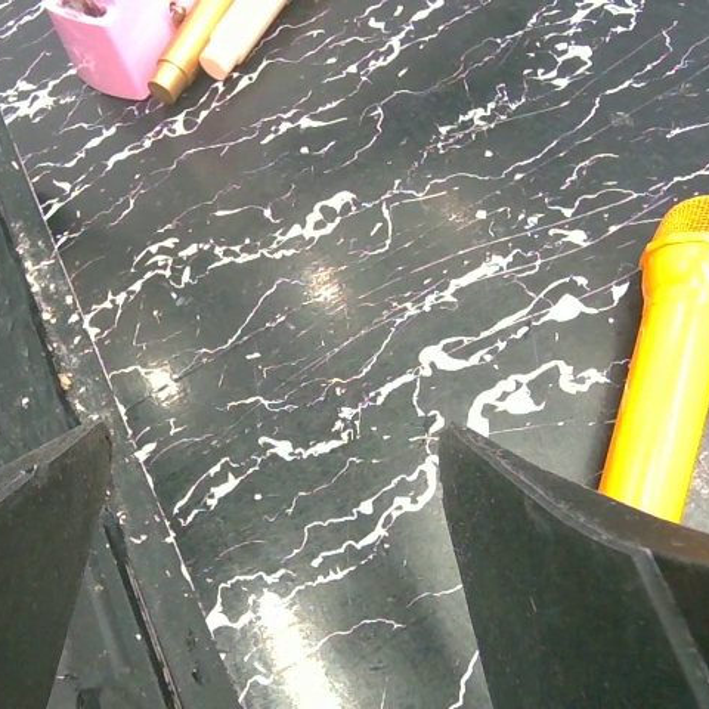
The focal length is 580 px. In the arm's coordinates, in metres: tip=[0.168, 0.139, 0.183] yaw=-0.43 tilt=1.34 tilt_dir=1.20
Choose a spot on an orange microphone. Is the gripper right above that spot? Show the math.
Orange microphone: pixel (694, 265)
Where the gripper would land: (353, 545)
Error right in the picture ≈ 0.172 m
Error up in the picture ≈ 0.111 m
Picture right, in the arm's axes = (cos(yaw), sin(yaw)) = (cos(-0.43), sin(-0.43)) = (0.909, -0.417)
Picture up, in the arm's axes = (-sin(yaw), cos(yaw)) = (0.417, 0.909)
Move = error right × picture right + error up × picture up = 0.172 × (0.909, -0.417) + 0.111 × (0.417, 0.909) = (0.203, 0.029) m
Goal = tip + move = (0.168, 0.139) + (0.203, 0.029) = (0.371, 0.168) m
Length of the move = √(0.203² + 0.029²) = 0.205 m
Lined up (within 0.02 m)? 0.205 ≥ 0.02, so no
